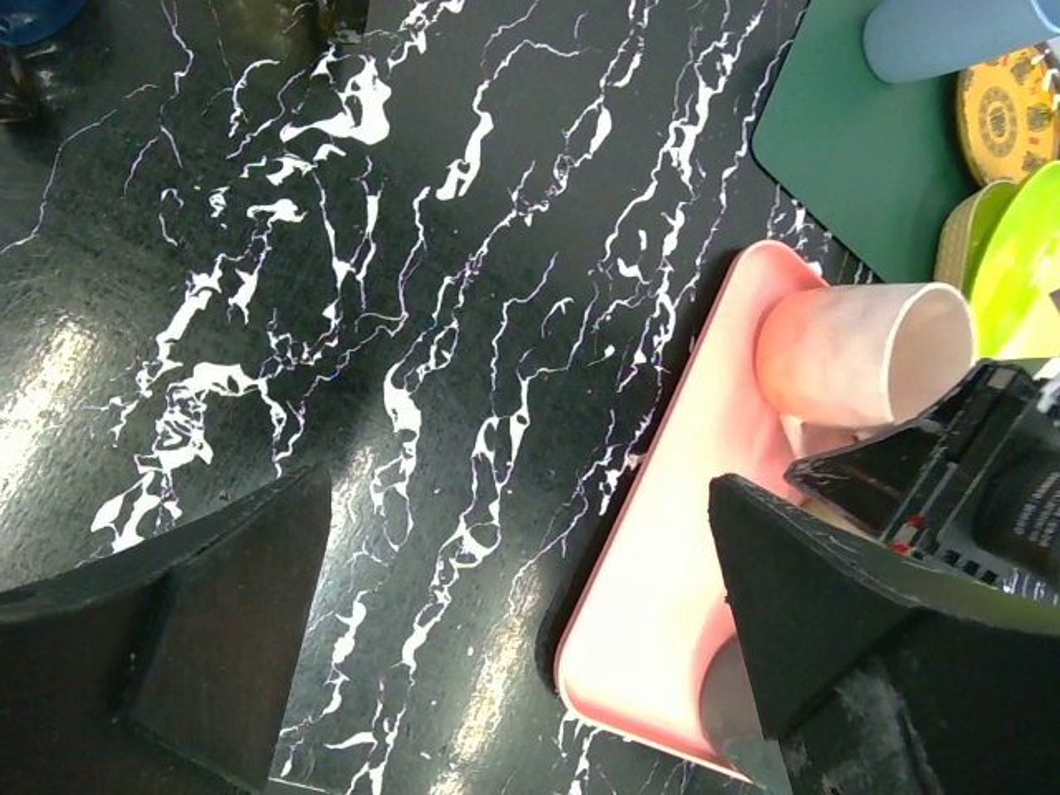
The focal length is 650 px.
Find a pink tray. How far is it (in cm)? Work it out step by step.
Position in the image: (650, 625)
Opposite edges: (642, 740), (741, 254)
Size in the image = sqrt((741 - 642)**2 + (740 - 254)**2) = 496 px
Physical size ~ 29.1 cm
Distance from the camera = focal length * physical size / size in the image = 650 * 29.1 / 496 = 38.1 cm
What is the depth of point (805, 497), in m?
0.426
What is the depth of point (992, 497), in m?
0.273
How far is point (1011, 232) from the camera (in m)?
0.461
